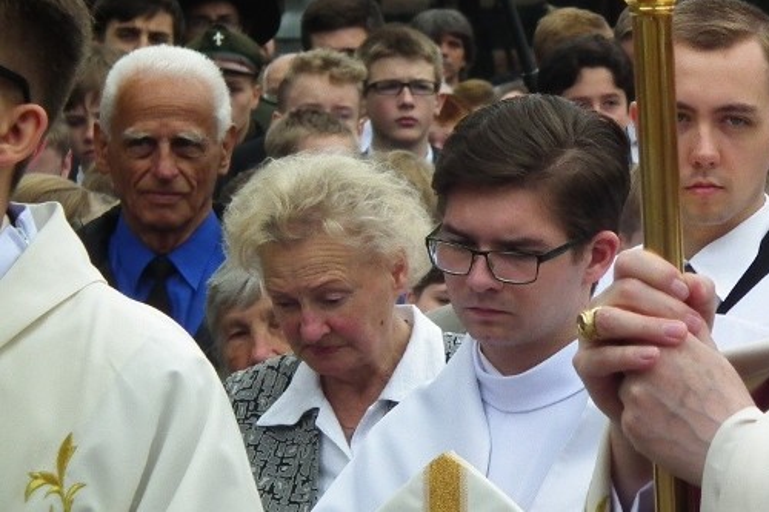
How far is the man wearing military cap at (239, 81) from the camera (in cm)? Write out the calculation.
Edge pixels: (206, 29), (259, 132)
Actual size ~ 37.3 cm
Apparent size = sqrt((259 - 206)**2 + (132 - 29)**2) = 116 px
Focal length ~ 4750 px
Distance = focal length * actual size / apparent size = 4750 * 37.3 / 116 = 1527.4 cm
